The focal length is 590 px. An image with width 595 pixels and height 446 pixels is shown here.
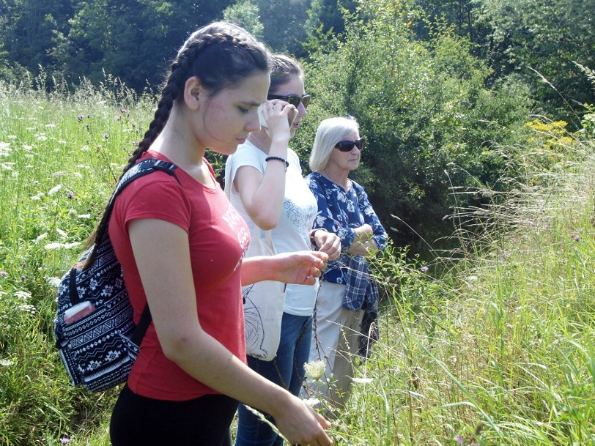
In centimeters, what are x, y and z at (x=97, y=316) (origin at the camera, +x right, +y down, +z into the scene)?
(-50, 23, 149)

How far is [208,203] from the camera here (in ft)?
4.98

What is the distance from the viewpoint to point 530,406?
187 cm

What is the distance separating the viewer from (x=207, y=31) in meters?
1.76

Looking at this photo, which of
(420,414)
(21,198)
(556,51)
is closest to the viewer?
(420,414)

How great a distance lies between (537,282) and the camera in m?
2.72

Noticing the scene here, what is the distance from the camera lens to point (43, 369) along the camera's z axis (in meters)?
3.47

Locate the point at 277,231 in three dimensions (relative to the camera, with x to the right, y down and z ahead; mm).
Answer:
(-87, 35, 2580)

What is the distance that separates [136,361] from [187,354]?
0.21 meters

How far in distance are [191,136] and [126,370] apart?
25.0 inches

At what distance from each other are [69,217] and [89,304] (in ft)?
11.2

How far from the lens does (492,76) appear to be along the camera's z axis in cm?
2199

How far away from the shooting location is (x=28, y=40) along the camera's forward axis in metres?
38.2

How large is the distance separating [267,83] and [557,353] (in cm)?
128

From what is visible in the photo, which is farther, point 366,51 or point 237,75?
point 366,51

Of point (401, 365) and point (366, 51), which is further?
point (366, 51)

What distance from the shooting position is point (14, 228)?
4316 mm

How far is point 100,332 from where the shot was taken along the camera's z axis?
1.49 meters

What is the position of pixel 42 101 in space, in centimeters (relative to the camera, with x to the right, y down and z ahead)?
(-378, -181, 884)

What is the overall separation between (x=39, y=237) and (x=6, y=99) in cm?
420

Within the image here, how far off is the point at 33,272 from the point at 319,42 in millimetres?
14940

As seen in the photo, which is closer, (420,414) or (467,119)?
(420,414)

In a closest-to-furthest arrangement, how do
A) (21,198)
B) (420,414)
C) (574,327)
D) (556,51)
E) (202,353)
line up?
(202,353), (420,414), (574,327), (21,198), (556,51)
